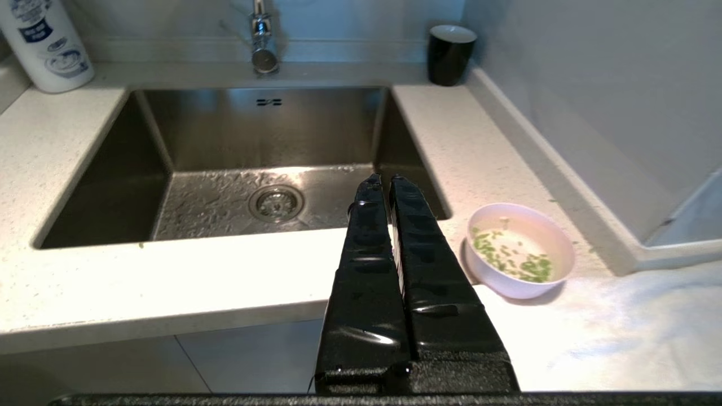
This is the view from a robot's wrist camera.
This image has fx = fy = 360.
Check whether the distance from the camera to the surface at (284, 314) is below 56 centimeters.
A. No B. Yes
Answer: B. Yes
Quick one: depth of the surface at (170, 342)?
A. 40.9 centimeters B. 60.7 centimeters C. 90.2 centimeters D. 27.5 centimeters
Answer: A. 40.9 centimeters
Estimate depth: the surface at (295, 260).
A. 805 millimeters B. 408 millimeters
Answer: B. 408 millimeters
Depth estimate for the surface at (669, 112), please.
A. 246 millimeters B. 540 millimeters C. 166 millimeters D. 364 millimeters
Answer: D. 364 millimeters
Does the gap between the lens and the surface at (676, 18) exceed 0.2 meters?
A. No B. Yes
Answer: B. Yes
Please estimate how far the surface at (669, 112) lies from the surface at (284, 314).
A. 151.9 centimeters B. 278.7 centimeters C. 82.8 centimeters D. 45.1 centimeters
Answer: D. 45.1 centimeters
